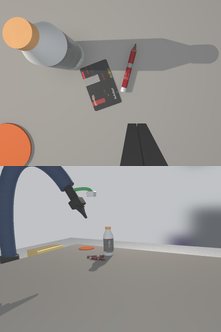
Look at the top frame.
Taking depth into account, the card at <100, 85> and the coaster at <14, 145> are 20.8cm apart.
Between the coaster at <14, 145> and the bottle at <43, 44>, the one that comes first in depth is the bottle.
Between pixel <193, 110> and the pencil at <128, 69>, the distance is 13.8cm.
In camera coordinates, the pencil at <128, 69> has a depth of 28.1cm.
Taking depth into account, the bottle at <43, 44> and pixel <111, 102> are 16.4cm apart.
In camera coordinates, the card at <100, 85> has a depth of 29.4cm.
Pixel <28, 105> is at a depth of 30.7cm.
